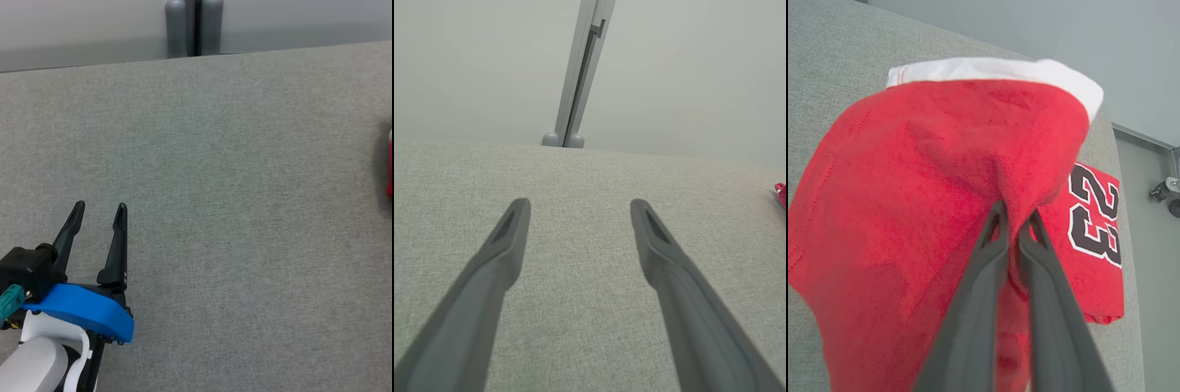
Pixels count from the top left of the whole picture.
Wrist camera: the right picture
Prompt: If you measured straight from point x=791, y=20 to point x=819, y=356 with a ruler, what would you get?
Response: 10.9 inches

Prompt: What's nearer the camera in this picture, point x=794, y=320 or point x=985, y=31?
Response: Point x=794, y=320

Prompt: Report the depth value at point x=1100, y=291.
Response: 8.3 inches

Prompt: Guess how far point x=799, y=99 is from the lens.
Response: 8.6 inches

